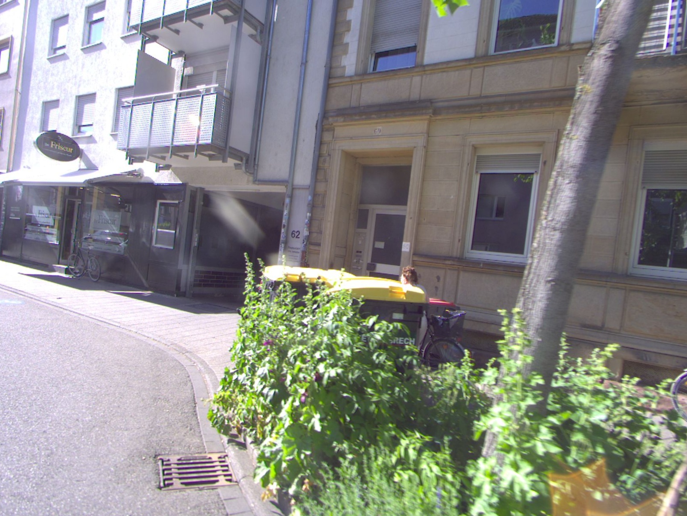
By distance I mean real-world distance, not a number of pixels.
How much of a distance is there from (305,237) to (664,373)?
19.8 ft

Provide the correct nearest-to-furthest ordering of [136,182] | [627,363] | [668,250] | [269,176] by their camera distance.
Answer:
[627,363] < [269,176] < [668,250] < [136,182]

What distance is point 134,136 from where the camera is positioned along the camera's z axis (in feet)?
31.9

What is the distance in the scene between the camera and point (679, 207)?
34.6 ft

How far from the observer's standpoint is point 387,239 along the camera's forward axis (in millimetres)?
8570

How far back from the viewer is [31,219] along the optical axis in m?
15.2

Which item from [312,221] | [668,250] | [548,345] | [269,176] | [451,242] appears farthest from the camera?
[668,250]

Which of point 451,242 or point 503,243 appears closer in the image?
point 451,242

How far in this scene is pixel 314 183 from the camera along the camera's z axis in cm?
854

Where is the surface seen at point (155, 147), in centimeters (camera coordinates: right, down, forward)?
(-418, -234, 933)

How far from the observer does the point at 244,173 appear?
31.6 ft

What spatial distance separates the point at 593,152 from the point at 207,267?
10.5 m

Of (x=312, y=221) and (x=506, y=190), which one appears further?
(x=506, y=190)

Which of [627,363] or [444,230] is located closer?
[627,363]

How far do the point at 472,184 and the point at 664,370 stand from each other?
3.65 metres

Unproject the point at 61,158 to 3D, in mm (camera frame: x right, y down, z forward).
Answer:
(-8604, -2922, 12737)

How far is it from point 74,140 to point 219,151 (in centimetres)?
790

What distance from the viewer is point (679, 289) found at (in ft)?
18.3

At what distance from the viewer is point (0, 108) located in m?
16.6

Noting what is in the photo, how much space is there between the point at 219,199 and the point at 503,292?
949 centimetres

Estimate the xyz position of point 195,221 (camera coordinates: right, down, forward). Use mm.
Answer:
(-3822, -908, 10822)

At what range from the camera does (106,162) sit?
41.2ft

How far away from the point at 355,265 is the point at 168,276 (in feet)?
16.8
